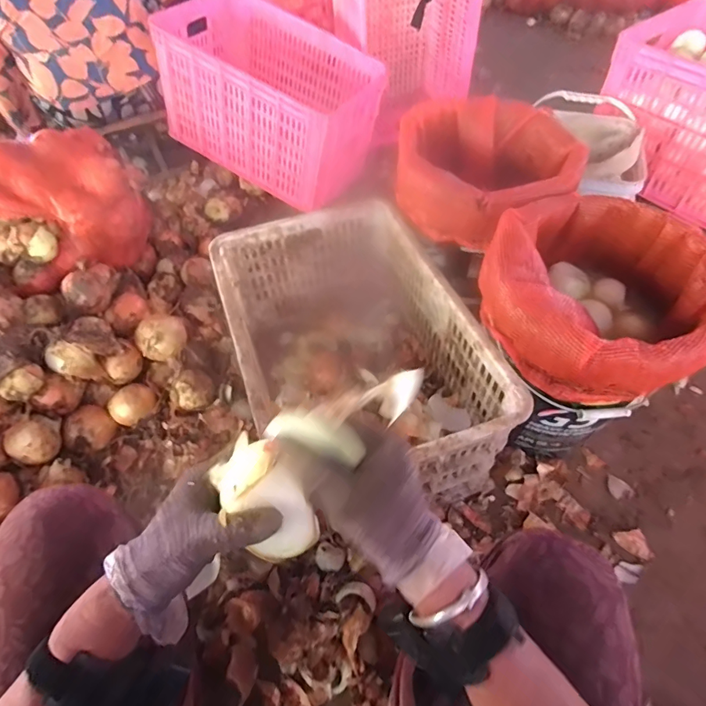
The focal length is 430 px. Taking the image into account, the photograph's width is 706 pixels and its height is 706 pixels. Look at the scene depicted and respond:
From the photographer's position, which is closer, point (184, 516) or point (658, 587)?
point (184, 516)

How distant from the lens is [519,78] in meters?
1.730

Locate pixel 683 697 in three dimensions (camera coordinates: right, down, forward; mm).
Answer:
(468, 488, 611)

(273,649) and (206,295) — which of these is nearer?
(273,649)

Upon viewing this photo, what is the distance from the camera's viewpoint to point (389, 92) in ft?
5.211

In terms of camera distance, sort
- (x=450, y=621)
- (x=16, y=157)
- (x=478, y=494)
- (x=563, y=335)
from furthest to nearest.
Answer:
(x=16, y=157) > (x=478, y=494) > (x=563, y=335) > (x=450, y=621)

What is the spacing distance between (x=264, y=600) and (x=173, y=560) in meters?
0.460

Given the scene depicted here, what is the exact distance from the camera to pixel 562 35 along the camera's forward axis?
205.0 centimetres

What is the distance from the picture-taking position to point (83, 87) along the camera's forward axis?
1109 mm

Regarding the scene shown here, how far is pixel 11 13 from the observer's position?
98.6 centimetres

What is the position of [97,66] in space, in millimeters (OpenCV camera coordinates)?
(-649, -729, 1098)

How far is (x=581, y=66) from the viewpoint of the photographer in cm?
192.0

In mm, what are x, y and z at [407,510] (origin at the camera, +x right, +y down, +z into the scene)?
(35, 101, 278)

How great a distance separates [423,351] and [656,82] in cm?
79.8

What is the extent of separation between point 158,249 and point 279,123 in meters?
0.441

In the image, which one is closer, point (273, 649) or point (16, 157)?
point (273, 649)

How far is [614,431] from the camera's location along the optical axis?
88.6 cm

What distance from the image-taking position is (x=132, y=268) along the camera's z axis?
3.495 feet

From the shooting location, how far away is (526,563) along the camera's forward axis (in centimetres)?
33.8

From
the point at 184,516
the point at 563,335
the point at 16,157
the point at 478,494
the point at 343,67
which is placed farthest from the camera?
the point at 343,67

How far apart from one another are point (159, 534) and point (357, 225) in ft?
2.271

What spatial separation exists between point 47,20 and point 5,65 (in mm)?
182

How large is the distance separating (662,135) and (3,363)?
1397 mm
